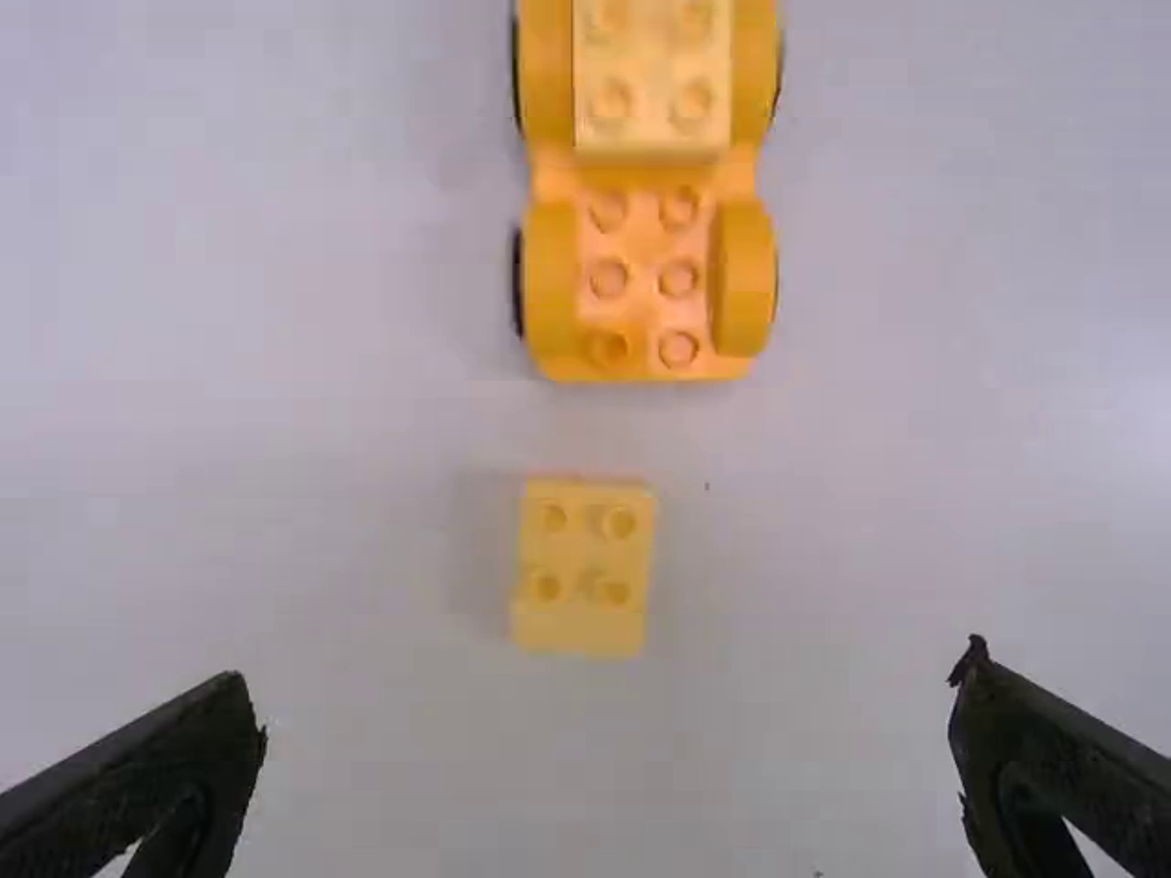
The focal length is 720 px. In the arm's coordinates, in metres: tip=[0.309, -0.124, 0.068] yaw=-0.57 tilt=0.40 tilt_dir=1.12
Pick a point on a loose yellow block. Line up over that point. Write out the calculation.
Loose yellow block: at (582, 573)
Where the gripper would land: (620, 564)
Gap right in the image: about -0.010 m
Gap up in the image: about -0.003 m
Image right, in the arm's axes = (cos(yaw), sin(yaw)) = (cos(-0.57), sin(-0.57)) = (0.842, -0.540)
Image up, in the arm's axes = (-sin(yaw), cos(yaw)) = (0.540, 0.842)
Move = gap right * image right + gap up * image up = -0.010 * (0.842, -0.540) + (-0.003) * (0.540, 0.842) = (-0.010, 0.003) m
Target = tip + move = (0.309, -0.124) + (-0.010, 0.003) = (0.299, -0.121) m
Distance to move = sqrt((-0.010)^2 + 0.003^2) = 0.010 m
Lined up to begin with (within 0.02 m)? 0.010 < 0.02, so yes
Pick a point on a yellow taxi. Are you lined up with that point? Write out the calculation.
Yellow taxi: at (644, 295)
Where the gripper would land: (620, 564)
Gap right in the image: about 0.006 m
Gap up in the image: about 0.065 m
Image right, in the arm's axes = (cos(yaw), sin(yaw)) = (cos(-0.57), sin(-0.57)) = (0.842, -0.540)
Image up, in the arm's axes = (-sin(yaw), cos(yaw)) = (0.540, 0.842)
Move = gap right * image right + gap up * image up = 0.006 * (0.842, -0.540) + 0.065 * (0.540, 0.842) = (0.040, 0.051) m
Target = tip + move = (0.309, -0.124) + (0.040, 0.051) = (0.349, -0.073) m
Distance to move = sqrt(0.040^2 + 0.051^2) = 0.065 m
Lined up (within 0.02 m)? 0.065 >= 0.02, so no
